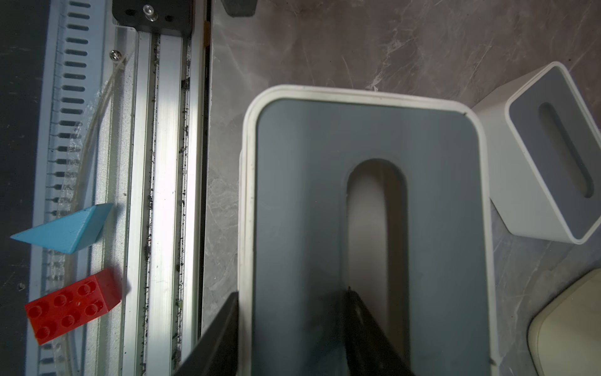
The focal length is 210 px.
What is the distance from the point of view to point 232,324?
0.242 feet

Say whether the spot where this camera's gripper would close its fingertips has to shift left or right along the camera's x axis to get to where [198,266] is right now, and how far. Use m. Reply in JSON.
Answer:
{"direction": "left", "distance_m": 0.099}

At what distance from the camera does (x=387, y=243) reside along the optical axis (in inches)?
3.89

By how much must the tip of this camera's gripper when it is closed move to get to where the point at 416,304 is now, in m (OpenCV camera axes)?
(0.056, 0.001, 0.001)

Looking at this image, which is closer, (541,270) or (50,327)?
(50,327)

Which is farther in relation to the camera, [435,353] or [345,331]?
[435,353]

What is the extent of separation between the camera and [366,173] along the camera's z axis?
10.0 cm

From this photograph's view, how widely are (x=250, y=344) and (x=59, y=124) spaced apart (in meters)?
0.254

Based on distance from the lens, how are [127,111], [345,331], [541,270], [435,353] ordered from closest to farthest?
[345,331], [435,353], [127,111], [541,270]

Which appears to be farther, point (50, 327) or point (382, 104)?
point (50, 327)

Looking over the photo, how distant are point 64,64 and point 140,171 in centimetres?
11.4

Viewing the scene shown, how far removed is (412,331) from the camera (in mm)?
96

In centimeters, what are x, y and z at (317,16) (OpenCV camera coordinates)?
(2.9, -19.1, 25.8)

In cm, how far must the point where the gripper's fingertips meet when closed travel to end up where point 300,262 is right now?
2.0

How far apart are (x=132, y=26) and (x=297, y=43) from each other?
0.563 ft

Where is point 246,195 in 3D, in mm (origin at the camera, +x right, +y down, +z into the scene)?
(-20, 5, 89)

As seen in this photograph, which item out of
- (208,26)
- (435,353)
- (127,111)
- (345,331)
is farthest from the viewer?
(208,26)

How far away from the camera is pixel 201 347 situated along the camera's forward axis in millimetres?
62

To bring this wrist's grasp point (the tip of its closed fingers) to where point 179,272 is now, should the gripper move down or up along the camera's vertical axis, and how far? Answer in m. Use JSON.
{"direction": "down", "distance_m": 0.034}

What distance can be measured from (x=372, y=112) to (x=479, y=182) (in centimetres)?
6.6

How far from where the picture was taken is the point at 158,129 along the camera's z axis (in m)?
0.215

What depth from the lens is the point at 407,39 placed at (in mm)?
283

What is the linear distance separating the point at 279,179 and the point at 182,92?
0.650 feet

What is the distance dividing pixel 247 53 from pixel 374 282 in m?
0.244

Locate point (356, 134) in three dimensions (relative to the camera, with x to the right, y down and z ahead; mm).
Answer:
(29, -21, 99)

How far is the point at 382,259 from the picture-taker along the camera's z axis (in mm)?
98

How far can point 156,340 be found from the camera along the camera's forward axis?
7.99 inches
